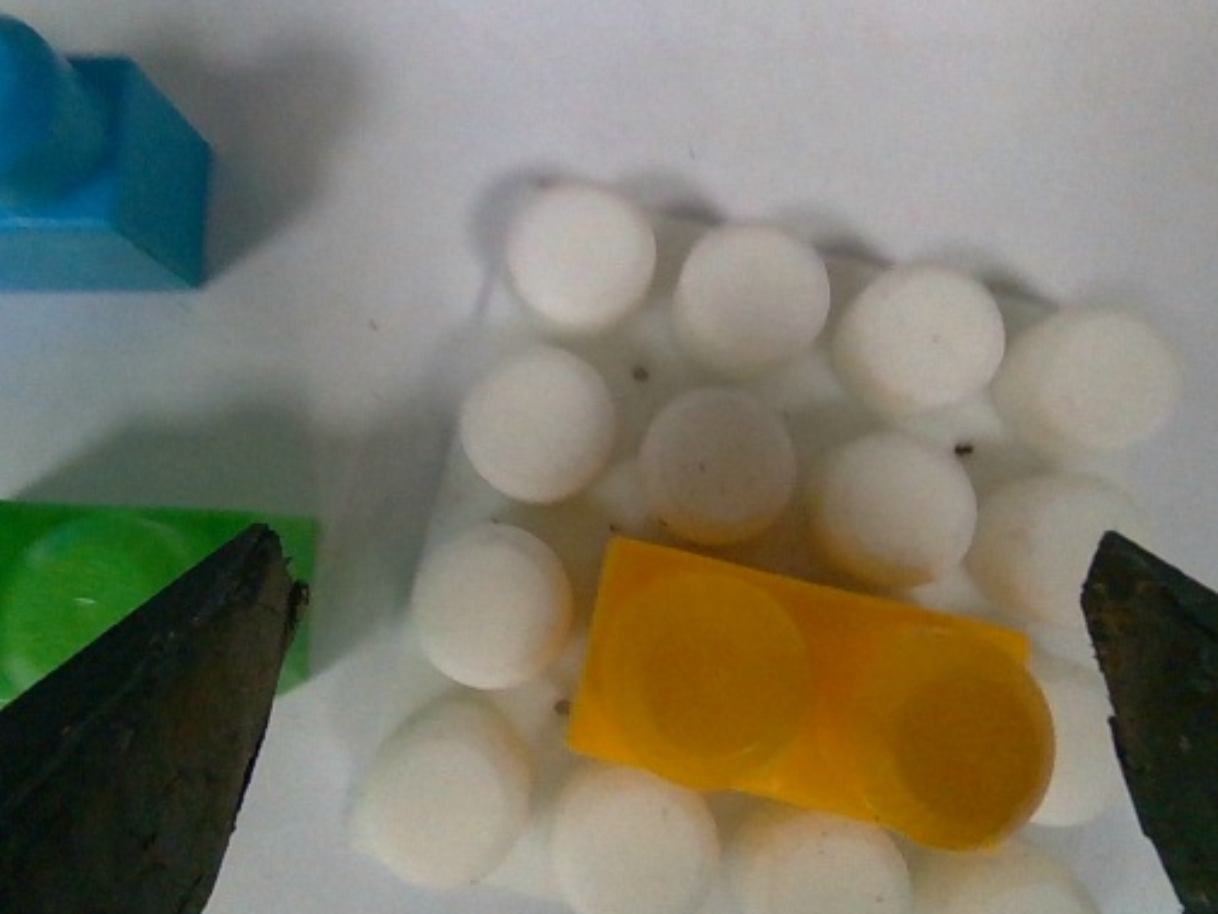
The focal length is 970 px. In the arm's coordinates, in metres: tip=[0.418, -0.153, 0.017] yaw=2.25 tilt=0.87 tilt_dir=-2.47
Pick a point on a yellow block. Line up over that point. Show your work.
Yellow block: pixel (893, 715)
Going straight down, the gripper lands at: (651, 599)
Error right in the image ≈ 0.031 m
Error up in the image ≈ -0.015 m
Image right, in the arm's axes = (cos(yaw), sin(yaw)) = (cos(2.25), sin(2.25)) = (-0.628, 0.778)
Image up, in the arm's axes = (-sin(yaw), cos(yaw)) = (-0.778, -0.628)
Move = error right × image right + error up × image up = 0.031 × (-0.628, 0.778) + (-0.015) × (-0.778, -0.628) = (-0.008, 0.034) m
Target = tip + move = (0.418, -0.153) + (-0.008, 0.034) = (0.410, -0.119) m
Distance to move = √((-0.008)² + 0.034²) = 0.035 m
Lined up before the move (within 0.02 m)? 0.035 ≥ 0.02, so no
